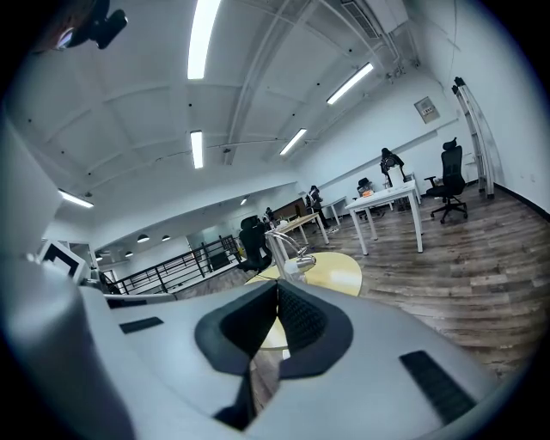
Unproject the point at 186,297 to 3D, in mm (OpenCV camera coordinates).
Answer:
(-2172, 1978, 2475)

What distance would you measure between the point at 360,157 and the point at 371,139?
63.3 cm

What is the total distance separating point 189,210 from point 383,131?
609.8cm

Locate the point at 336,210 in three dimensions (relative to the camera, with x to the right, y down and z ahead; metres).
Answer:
(2.324, -0.247, 4.747)

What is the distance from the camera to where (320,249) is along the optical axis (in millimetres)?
2631

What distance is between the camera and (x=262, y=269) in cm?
198.6

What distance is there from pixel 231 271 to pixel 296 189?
4689mm

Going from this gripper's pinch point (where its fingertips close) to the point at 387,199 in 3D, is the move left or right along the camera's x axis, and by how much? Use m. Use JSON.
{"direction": "right", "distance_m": 1.273}

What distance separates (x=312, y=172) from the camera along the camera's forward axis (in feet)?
16.501

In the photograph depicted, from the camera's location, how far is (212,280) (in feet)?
10.657

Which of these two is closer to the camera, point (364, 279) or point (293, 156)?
point (364, 279)

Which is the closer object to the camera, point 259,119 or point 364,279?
point 364,279

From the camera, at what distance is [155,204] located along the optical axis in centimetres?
312.1

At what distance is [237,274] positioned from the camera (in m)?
3.074

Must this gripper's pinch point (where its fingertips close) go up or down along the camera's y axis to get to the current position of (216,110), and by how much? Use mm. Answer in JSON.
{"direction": "up", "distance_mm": 2444}

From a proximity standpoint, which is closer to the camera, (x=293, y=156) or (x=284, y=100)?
(x=284, y=100)

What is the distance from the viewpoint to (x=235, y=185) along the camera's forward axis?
14.630 feet

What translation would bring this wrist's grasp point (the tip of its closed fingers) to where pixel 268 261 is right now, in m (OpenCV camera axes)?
(-0.121, 0.687, 1.945)

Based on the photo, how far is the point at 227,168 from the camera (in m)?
4.384

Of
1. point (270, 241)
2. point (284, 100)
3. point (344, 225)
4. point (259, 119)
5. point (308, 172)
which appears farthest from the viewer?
point (308, 172)

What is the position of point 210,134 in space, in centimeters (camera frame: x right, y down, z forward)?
(-173.4, -217.8, 289.1)

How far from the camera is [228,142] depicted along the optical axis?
334.1 cm

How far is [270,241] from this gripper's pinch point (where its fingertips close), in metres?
0.412

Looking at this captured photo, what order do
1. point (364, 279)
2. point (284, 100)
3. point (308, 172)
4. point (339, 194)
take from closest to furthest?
point (364, 279)
point (284, 100)
point (339, 194)
point (308, 172)

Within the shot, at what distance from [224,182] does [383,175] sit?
504.5cm

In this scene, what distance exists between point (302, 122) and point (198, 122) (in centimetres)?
292.3

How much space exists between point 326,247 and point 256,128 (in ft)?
12.034
